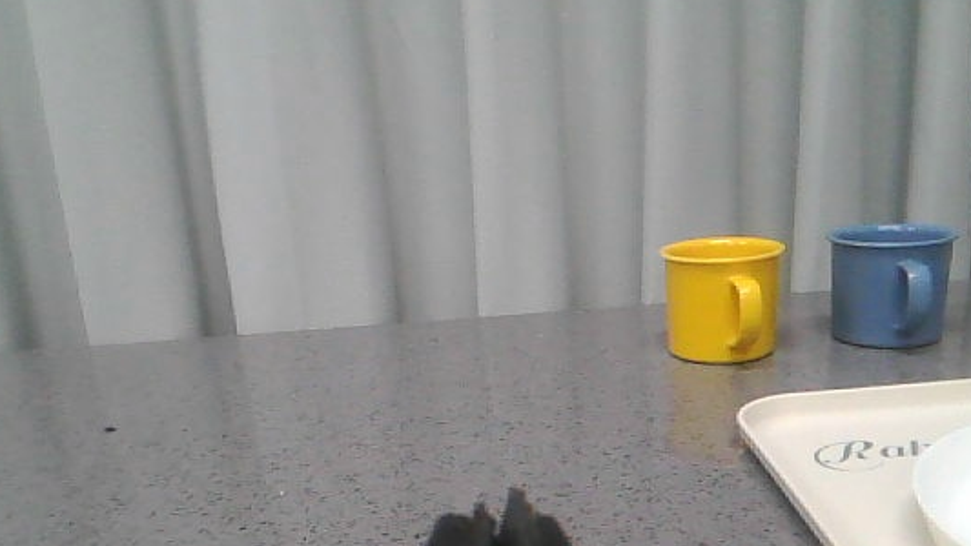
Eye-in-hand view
The real width of the yellow mug at (720, 279) is roughly 6.6 cm.
The depth at the tray at (840, 448) is 41.4 cm.
The real-world distance between the tray at (840, 448) and the yellow mug at (720, 279) is approximately 15.3 cm.
